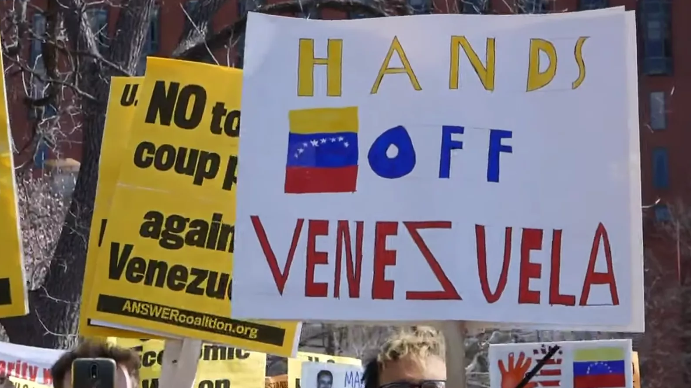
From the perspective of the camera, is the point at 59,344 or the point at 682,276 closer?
the point at 59,344

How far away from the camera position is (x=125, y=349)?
4.09m

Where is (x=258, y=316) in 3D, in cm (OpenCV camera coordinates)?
(-22, 31, 338)

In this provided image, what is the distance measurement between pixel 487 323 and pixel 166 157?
1.81 metres

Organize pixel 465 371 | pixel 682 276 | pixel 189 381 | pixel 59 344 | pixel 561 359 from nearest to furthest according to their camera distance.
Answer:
1. pixel 465 371
2. pixel 189 381
3. pixel 561 359
4. pixel 59 344
5. pixel 682 276

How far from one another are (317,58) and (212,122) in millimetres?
1396

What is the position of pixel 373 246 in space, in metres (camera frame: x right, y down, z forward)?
(0.07, 0.14, 3.41)

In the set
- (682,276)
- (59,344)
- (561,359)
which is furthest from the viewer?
(682,276)

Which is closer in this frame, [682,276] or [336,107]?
[336,107]

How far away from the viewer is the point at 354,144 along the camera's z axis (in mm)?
3490

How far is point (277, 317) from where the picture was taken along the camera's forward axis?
3387mm

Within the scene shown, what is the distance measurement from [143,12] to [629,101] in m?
8.22

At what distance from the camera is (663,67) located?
47948mm

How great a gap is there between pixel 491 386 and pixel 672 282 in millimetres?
34117

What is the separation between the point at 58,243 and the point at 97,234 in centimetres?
580

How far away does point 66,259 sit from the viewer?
10368mm

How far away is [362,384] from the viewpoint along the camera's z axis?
330 inches

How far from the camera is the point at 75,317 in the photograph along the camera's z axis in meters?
10.2

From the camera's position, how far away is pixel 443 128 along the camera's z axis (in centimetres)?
349

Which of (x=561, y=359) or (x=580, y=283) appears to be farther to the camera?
(x=561, y=359)

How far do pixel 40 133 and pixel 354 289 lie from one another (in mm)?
9188

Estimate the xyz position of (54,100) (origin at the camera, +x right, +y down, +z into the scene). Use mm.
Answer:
(-2529, -810, 11567)

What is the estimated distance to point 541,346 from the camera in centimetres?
685
